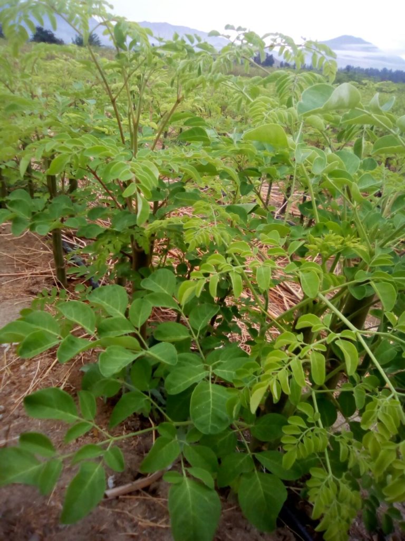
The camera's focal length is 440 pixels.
How far away does the black drip irrigation tube @ column 77, row 261 sit from the point where this was shot, in centimetres? A rough figure will do. Just the number.
128
